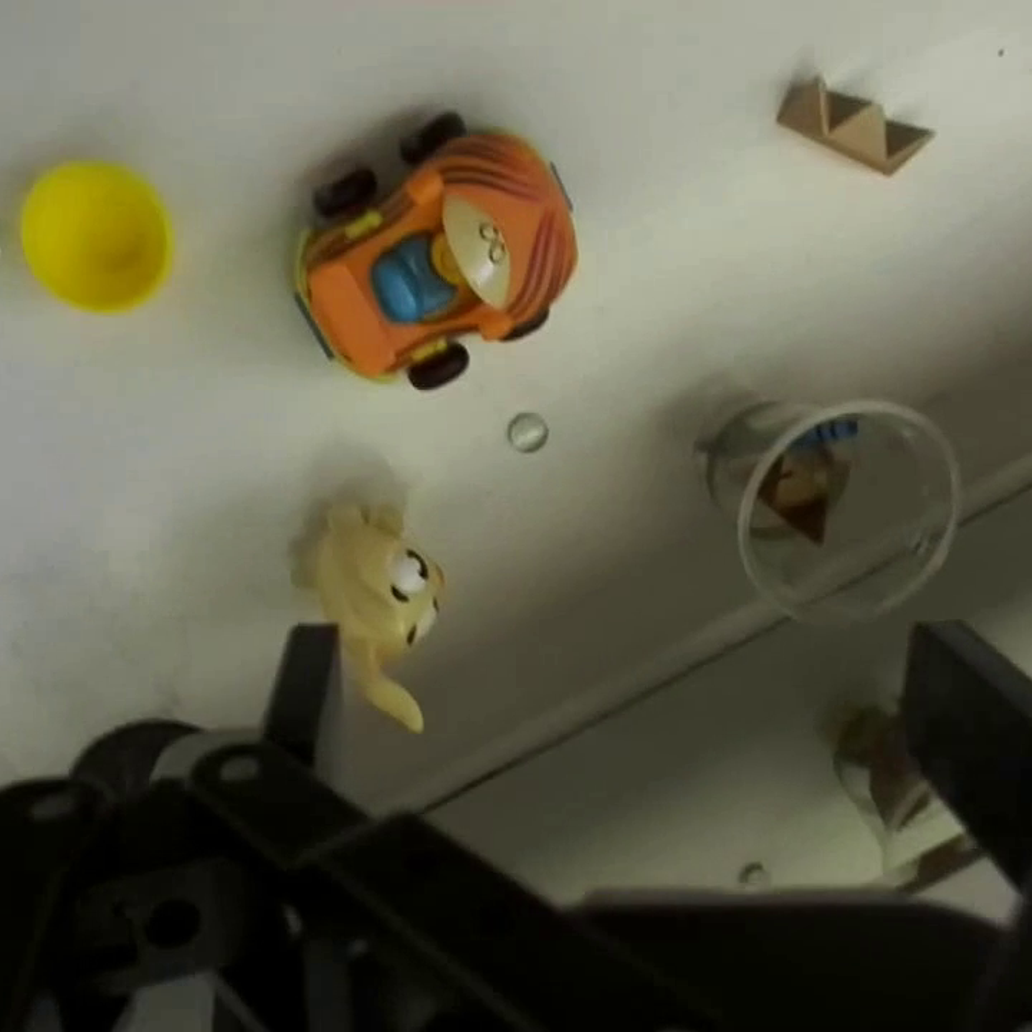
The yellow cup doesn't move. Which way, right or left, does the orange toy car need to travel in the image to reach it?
Left

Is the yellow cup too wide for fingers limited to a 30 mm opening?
Yes

